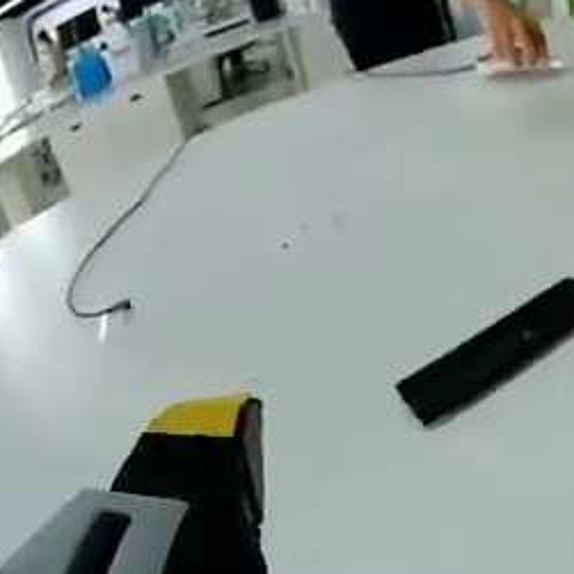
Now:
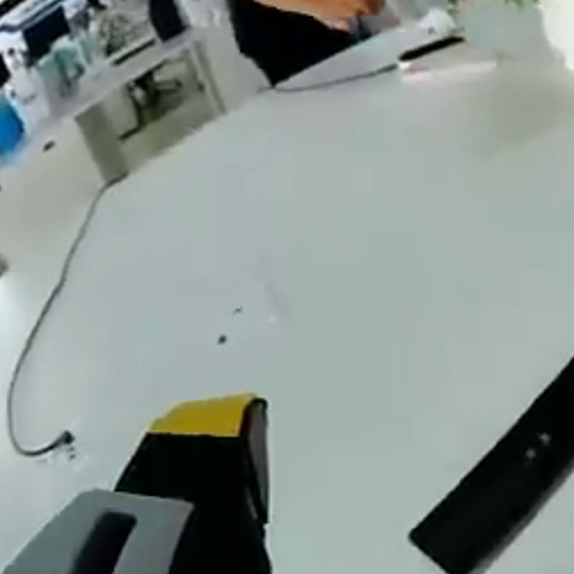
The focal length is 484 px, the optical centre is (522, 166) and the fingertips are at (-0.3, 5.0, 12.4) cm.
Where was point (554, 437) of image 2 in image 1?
[533, 334]
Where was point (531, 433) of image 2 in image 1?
[516, 327]
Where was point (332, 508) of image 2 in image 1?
[342, 367]
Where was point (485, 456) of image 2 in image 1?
[476, 337]
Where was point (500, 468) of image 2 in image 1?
[486, 346]
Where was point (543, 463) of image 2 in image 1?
[521, 349]
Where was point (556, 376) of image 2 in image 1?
[542, 292]
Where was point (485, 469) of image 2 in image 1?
[473, 346]
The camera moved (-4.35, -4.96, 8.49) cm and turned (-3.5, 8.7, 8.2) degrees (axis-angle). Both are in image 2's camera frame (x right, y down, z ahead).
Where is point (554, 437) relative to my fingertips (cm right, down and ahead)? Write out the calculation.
Same point in image 1: (533, 334)
Lens distortion: too large to triangulate
Depth by eye ≈ 22.5 cm
Right of the camera ≈ 1.7 cm
Down from the camera ≈ 14.3 cm
From the fingertips = (right, down, depth) - fingertips = (1.7, 14.3, 22.5) - (-0.3, 5.0, 12.4) = (2.0, 9.3, 10.1) cm
Between the fingers? no
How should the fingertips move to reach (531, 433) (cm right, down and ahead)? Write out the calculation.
Same point in image 1: (516, 327)
Lens distortion: too large to triangulate
Depth by eye ≈ 22.9 cm
Right of the camera ≈ 0.5 cm
Down from the camera ≈ 14.2 cm
From the fingertips = (right, down, depth) - fingertips = (0.5, 14.2, 22.9) - (-0.3, 5.0, 12.4) = (0.8, 9.2, 10.5) cm
Between the fingers? no
